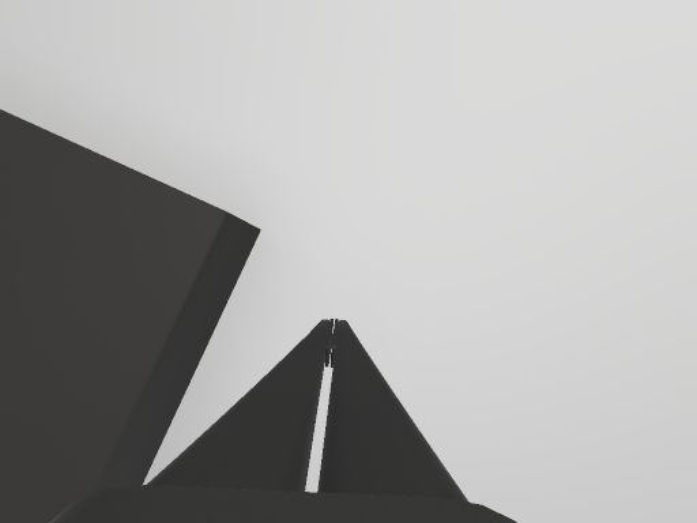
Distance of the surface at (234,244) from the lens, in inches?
5.3 in
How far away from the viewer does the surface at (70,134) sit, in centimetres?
16.2 cm
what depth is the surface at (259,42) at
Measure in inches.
6.5 in
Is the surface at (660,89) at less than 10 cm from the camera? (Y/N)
N
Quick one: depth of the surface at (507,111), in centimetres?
16.4 cm
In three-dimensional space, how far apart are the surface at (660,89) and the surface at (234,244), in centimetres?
22.2 cm
